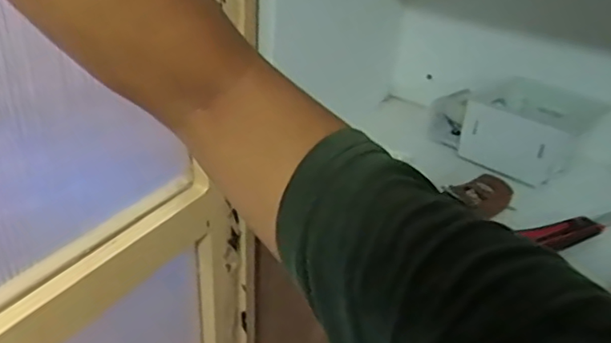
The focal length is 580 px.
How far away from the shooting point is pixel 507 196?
647mm

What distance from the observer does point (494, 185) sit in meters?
0.653

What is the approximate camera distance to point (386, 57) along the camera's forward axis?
857 millimetres

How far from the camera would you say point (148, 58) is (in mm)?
298

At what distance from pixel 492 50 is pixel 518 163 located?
17.7 cm

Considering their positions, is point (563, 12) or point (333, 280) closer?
point (333, 280)

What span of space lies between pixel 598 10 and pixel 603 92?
186 millimetres

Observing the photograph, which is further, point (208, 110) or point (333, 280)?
point (208, 110)

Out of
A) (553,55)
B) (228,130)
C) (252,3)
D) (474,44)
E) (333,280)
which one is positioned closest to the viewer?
(333,280)

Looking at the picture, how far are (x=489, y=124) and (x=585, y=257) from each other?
0.184 metres

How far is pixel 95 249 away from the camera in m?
0.512

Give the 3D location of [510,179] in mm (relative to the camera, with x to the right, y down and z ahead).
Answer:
(248, 10, 703)

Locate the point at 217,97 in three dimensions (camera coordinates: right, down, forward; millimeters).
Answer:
(-47, -40, 314)

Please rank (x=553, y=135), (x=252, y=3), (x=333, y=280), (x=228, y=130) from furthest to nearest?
(x=553, y=135)
(x=252, y=3)
(x=228, y=130)
(x=333, y=280)

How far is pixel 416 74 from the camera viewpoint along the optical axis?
34.25 inches

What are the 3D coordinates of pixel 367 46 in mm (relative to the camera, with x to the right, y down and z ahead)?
(91, -183, 849)

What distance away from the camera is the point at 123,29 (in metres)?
0.285

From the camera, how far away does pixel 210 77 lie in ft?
1.016

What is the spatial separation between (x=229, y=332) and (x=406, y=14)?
485mm

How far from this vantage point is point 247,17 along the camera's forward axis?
1.845 feet

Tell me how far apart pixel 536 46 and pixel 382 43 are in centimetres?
21.4

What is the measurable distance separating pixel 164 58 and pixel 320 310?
15.1 centimetres

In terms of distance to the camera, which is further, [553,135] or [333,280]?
[553,135]
